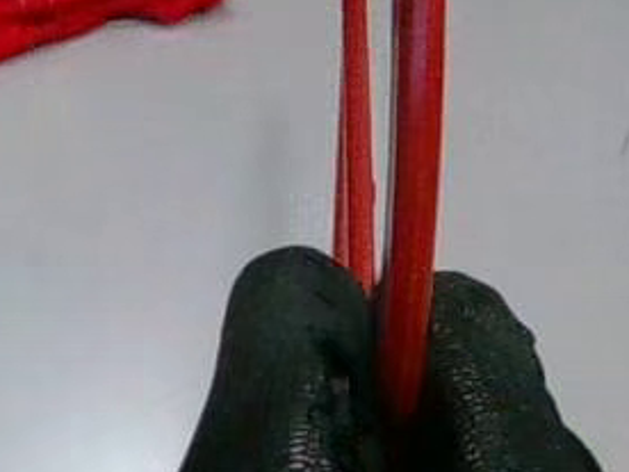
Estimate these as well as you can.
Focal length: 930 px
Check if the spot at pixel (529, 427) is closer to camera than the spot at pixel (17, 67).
yes
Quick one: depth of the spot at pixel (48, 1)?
roughly 0.473 m
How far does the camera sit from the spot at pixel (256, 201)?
roughly 0.365 m
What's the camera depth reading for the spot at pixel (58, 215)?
roughly 0.345 m
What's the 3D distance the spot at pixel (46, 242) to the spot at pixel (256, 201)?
roughly 0.083 m
